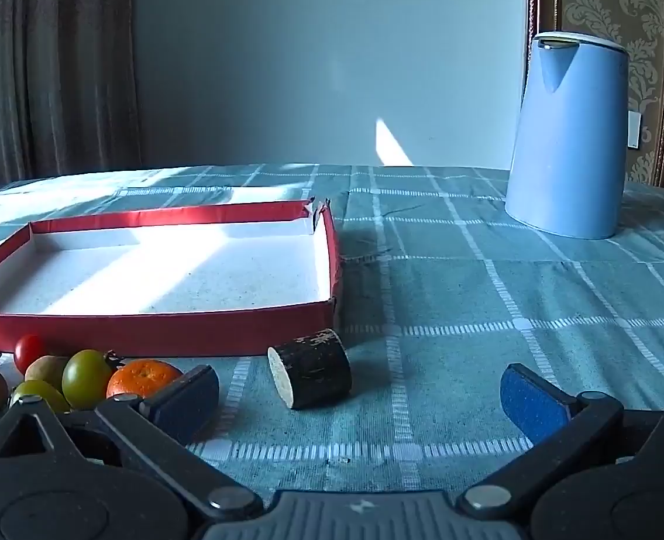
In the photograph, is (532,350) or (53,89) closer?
(532,350)

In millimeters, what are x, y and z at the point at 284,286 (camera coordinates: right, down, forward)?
(-36, 13, 331)

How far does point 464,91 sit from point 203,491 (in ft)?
3.698

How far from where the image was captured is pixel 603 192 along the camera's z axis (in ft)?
1.356

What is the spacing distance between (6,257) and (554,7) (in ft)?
3.570

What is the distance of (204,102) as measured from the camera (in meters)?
1.252

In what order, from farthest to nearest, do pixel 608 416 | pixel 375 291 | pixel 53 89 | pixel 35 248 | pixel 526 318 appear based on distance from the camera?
pixel 53 89 > pixel 35 248 > pixel 375 291 > pixel 526 318 > pixel 608 416

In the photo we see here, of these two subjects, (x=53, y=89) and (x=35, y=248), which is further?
(x=53, y=89)

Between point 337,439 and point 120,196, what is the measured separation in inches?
20.41

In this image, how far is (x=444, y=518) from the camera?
0.052m

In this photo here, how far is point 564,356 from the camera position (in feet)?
0.799

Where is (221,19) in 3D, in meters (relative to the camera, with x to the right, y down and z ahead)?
(-0.343, -0.747, 1.129)

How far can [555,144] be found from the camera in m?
0.418

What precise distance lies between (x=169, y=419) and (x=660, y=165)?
3.779ft

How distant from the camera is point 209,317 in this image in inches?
9.31

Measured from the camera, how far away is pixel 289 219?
412 mm

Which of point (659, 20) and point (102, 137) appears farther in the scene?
point (102, 137)

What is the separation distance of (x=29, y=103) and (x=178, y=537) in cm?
128.9

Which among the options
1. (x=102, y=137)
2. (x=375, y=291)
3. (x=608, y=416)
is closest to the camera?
(x=608, y=416)

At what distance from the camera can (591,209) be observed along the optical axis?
42.1cm

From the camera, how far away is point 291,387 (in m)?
0.205

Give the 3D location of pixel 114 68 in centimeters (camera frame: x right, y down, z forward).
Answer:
(-73.9, -66.8, 122.5)

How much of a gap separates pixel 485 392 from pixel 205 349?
161mm
